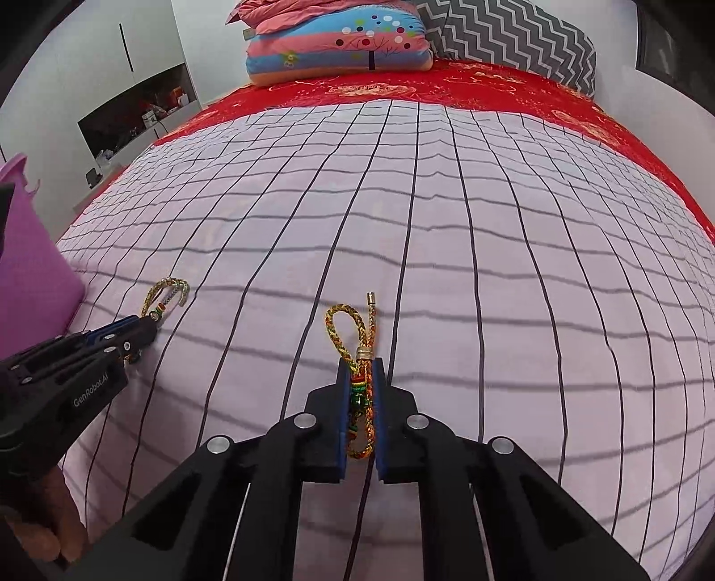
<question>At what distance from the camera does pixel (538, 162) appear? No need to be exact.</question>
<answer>25cm</answer>
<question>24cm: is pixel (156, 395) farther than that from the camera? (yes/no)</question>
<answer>No</answer>
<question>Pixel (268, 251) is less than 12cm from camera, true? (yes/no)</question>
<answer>No</answer>
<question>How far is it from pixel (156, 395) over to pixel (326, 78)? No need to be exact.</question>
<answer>94cm</answer>
